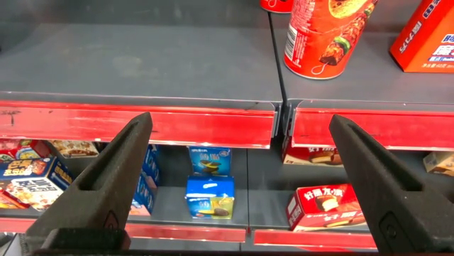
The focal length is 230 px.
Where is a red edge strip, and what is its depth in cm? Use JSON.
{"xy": [230, 233], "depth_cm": 55.3}
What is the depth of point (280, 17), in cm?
32.4
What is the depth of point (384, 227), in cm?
8.1
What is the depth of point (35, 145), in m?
0.582
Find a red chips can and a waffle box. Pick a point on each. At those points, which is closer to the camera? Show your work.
Red chips can: at (327, 25), depth ≈ 19.8 cm
Waffle box: at (323, 207), depth ≈ 45.9 cm
Compare the depths: 19.8 < 45.9
Answer: red chips can
